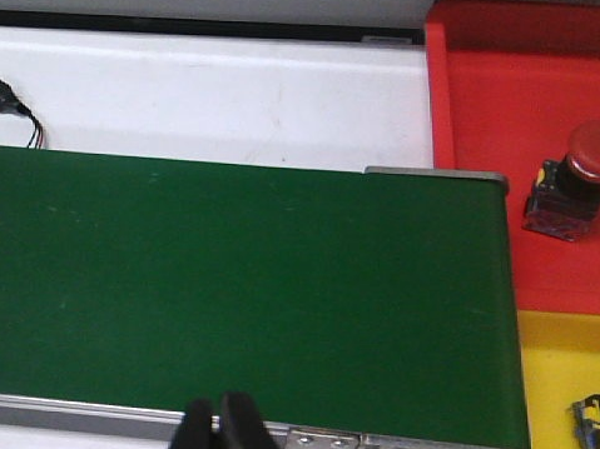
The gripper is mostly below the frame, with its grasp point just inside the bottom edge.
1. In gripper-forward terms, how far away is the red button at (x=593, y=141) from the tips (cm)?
about 25.3 cm
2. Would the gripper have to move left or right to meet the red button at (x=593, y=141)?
right
